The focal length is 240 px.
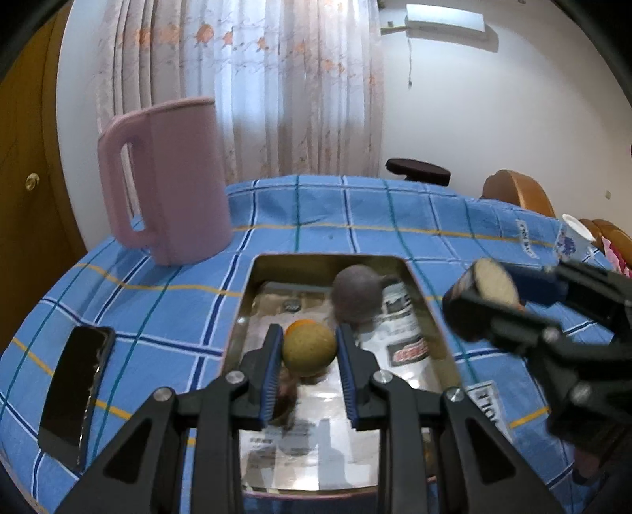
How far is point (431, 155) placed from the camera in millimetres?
2083

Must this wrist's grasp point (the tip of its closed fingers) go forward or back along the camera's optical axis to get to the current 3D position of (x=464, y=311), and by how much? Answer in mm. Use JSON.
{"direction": "back", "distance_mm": 45}

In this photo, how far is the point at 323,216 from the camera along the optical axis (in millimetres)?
377

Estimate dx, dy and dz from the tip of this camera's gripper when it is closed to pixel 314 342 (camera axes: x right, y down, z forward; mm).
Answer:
(3, -3, -26)

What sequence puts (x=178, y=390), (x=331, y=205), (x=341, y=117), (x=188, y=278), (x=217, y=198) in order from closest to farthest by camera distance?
(x=178, y=390) < (x=188, y=278) < (x=217, y=198) < (x=331, y=205) < (x=341, y=117)

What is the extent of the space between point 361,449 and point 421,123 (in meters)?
2.69

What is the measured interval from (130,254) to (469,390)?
0.44m

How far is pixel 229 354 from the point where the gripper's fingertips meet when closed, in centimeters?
5.6

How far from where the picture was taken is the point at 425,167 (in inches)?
72.32

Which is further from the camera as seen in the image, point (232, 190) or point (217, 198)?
point (232, 190)

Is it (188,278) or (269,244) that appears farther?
(269,244)

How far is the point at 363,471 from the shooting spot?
11.0 cm

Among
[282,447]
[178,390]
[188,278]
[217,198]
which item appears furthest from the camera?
[217,198]

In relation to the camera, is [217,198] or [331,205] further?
[331,205]

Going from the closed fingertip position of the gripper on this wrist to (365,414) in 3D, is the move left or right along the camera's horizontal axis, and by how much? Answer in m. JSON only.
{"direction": "right", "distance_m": 0.018}

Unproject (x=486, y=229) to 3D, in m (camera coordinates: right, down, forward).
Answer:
(0.333, -0.077, 0.360)

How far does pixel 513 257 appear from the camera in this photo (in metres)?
0.31

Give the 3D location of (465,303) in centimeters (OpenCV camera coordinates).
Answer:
(6.5, 1.4, 8.4)

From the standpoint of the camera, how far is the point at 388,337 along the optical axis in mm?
201

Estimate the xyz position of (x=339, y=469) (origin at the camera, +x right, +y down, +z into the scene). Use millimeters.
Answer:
(19, 124, 113)

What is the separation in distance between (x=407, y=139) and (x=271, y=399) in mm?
2683

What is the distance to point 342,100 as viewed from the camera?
1.50 meters

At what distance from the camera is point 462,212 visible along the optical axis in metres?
0.37

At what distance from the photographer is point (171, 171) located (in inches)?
9.18

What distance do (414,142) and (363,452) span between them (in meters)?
2.67

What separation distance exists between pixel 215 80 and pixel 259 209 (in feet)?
2.63

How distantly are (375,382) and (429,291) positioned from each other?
0.689 feet
